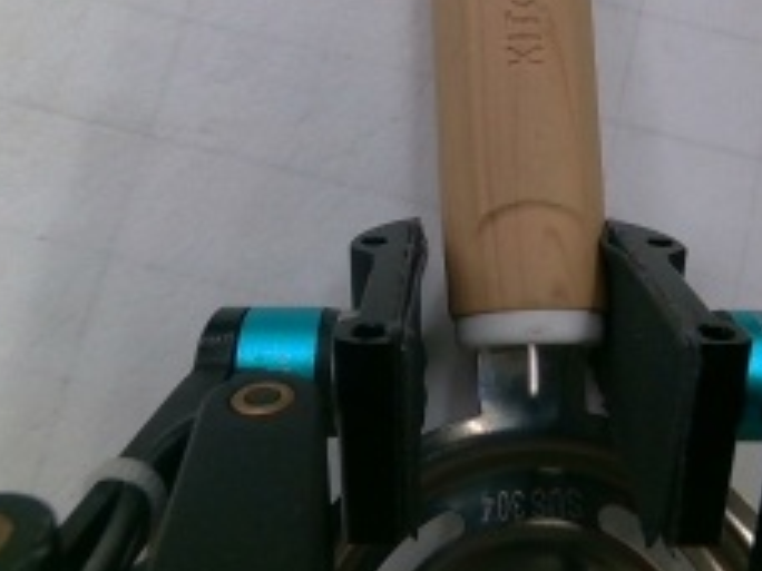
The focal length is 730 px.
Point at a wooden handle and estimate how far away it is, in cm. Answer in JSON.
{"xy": [513, 18], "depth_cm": 9.0}
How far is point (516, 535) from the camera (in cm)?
8.1
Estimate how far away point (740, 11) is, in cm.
12.0
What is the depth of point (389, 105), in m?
0.116
